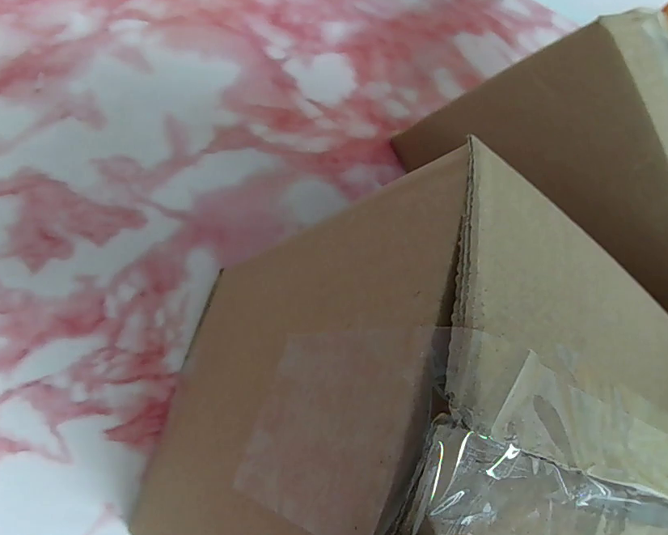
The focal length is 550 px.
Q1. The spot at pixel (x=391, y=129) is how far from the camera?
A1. Somewhere near 13.5 inches.

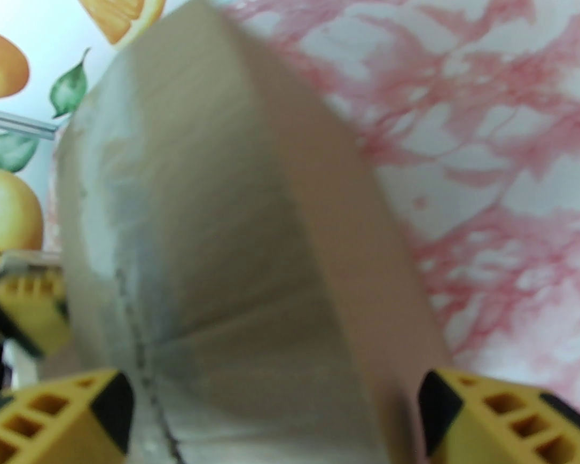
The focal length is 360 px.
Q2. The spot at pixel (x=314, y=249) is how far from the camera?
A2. Somewhere near 3.4 inches.

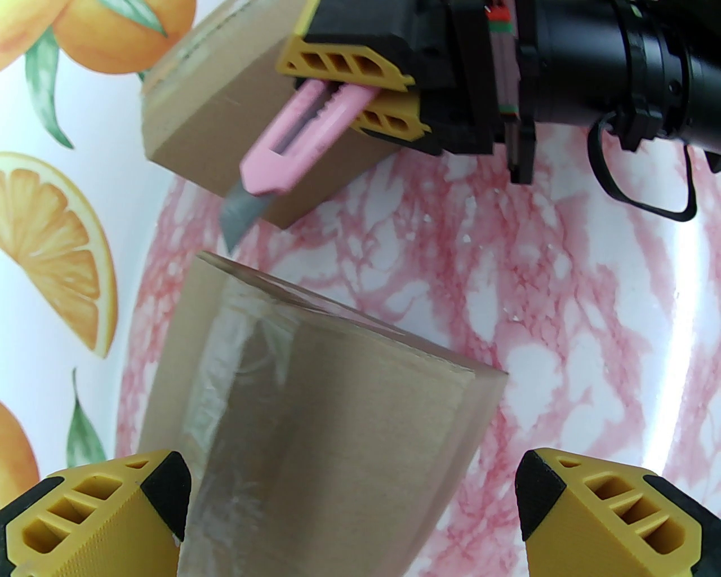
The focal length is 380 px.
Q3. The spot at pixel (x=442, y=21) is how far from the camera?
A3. Somewhere near 3.5 inches.

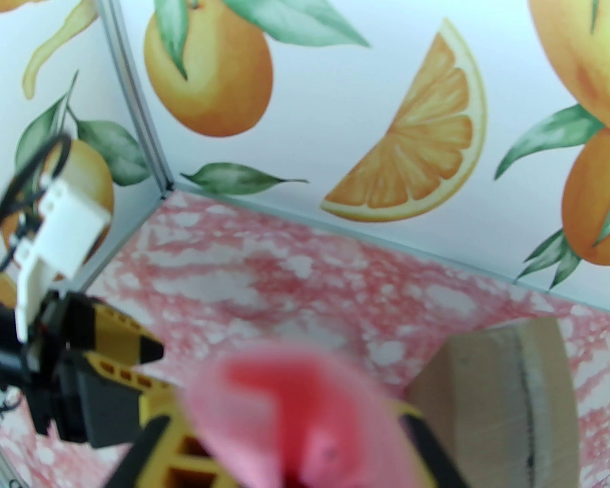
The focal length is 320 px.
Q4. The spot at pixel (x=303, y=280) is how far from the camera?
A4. Somewhere near 18.7 inches.

